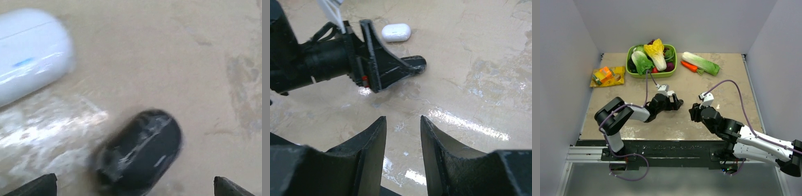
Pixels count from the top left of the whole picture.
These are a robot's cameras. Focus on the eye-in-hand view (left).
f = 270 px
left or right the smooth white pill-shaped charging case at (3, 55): Left
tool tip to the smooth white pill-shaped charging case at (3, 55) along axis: 0.032 meters
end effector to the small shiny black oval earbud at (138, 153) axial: 0.017 meters
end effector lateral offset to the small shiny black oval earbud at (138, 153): Right by 0.002 meters
